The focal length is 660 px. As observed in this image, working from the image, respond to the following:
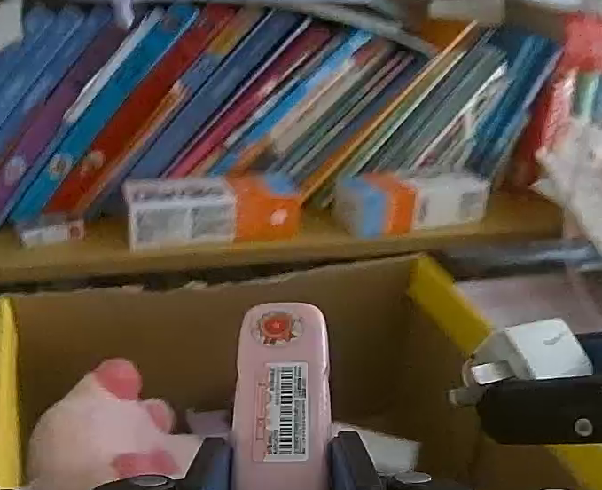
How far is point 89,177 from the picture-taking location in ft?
1.80

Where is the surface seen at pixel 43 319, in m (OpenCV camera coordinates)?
(-0.130, 0.036, 0.316)

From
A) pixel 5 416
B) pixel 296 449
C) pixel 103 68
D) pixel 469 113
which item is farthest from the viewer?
pixel 469 113

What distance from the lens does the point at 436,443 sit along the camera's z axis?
365mm

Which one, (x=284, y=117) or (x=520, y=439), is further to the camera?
(x=284, y=117)

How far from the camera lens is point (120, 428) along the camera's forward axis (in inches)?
10.73

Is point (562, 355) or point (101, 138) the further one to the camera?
point (101, 138)

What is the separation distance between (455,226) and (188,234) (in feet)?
0.84

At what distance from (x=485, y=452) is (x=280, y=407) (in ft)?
0.69

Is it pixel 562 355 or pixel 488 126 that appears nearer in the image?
pixel 562 355

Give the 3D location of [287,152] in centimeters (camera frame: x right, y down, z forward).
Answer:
(-1.2, -8.6, 60.9)

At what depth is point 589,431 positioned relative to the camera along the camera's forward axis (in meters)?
0.15

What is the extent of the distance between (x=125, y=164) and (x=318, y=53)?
0.635ft

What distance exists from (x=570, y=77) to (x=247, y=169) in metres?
0.40

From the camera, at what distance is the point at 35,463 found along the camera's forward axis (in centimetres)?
25.8

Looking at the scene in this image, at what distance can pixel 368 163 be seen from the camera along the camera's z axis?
2.072 feet

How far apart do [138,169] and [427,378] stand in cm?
31.5

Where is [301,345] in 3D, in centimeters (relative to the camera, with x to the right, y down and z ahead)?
(0.0, 2.5, 16.1)

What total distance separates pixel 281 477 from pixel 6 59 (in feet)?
1.55

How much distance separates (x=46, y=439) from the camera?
0.870 ft

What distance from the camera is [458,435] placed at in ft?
1.12

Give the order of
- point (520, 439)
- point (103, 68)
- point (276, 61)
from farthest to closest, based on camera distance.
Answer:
1. point (276, 61)
2. point (103, 68)
3. point (520, 439)

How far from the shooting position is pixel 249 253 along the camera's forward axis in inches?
21.82
